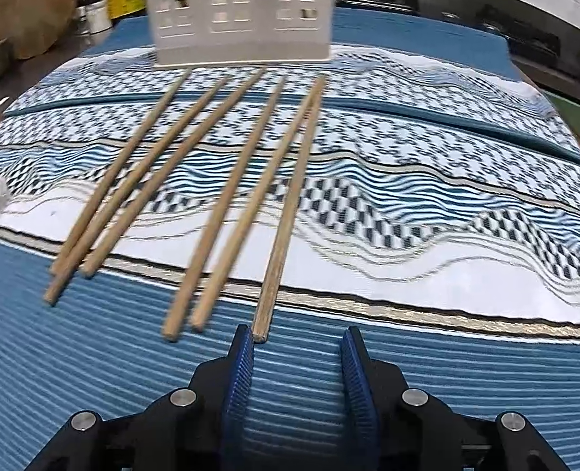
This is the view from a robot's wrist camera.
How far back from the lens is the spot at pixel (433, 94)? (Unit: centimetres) Approximately 26.7 cm
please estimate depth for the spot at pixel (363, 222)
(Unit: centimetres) Approximately 17.0 cm
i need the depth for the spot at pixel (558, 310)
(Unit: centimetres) Approximately 13.1 cm
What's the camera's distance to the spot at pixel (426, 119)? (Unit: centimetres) Approximately 24.3 cm
